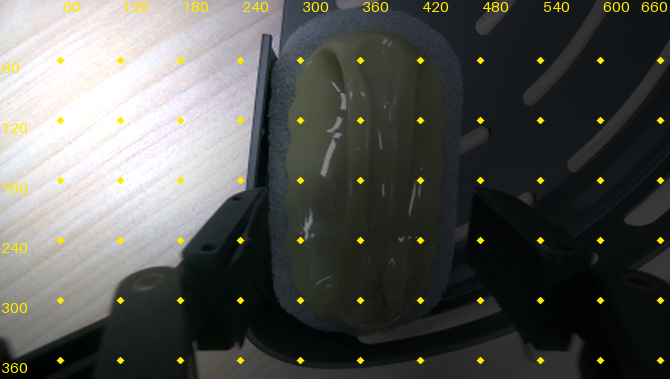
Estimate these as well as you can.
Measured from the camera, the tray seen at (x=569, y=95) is 16 cm away.
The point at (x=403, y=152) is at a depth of 10 cm.
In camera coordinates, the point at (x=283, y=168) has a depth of 12 cm.
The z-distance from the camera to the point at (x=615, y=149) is 17 cm.
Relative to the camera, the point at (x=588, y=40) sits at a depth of 16 cm.
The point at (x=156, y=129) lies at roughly 16 cm from the camera.
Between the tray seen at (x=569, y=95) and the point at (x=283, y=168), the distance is 14 cm.
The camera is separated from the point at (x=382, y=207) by 10 cm.
